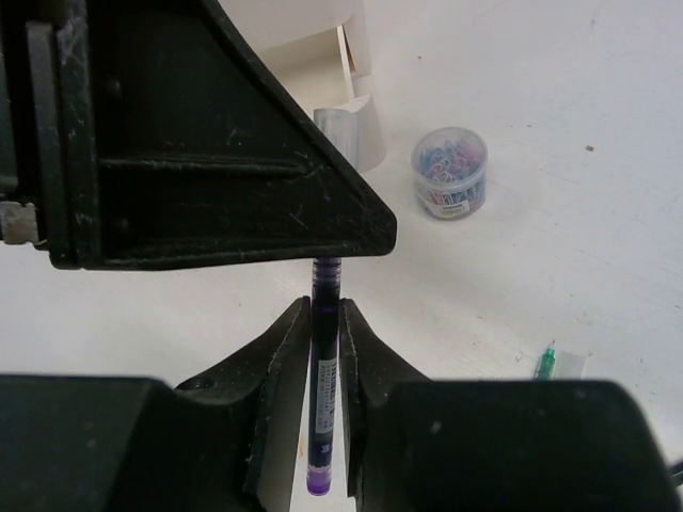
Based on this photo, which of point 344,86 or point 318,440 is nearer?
point 318,440

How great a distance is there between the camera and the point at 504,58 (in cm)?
43.0

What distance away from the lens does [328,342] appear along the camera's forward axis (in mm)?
147

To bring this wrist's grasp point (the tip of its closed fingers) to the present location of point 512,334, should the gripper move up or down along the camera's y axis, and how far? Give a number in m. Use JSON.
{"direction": "down", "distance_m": 0.037}

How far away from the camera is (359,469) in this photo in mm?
62

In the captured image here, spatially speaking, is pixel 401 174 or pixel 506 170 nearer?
pixel 506 170

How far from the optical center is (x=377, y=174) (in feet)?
1.33

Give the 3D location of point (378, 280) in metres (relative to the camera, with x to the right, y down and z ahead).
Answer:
(0.031, 0.015, 0.356)

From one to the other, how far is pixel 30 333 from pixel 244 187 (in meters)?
0.45

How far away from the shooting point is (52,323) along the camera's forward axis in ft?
1.41

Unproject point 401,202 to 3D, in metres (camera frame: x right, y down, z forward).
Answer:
(0.055, -0.055, 0.385)

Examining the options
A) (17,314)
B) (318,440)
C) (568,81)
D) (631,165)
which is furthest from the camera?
(17,314)

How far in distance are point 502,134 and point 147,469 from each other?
415 millimetres

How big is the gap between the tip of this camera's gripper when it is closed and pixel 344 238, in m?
0.04

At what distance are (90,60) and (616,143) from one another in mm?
398

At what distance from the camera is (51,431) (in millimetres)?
32

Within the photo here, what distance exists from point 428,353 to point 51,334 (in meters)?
0.38

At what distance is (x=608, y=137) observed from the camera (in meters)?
0.36

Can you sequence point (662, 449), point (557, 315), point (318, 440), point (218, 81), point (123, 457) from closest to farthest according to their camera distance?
point (123, 457), point (218, 81), point (318, 440), point (662, 449), point (557, 315)

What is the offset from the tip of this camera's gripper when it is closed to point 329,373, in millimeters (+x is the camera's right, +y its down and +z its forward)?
(2, 24, 2)

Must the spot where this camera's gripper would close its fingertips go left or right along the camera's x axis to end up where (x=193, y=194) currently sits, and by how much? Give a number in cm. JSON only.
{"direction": "left", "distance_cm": 3.2}

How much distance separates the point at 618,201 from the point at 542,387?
0.37 metres

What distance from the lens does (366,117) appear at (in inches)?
14.00

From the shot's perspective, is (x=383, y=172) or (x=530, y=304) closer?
(x=530, y=304)

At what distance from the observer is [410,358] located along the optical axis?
0.32 metres

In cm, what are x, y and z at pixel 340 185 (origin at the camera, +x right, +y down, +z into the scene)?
(0.0, -2.2, 12.1)
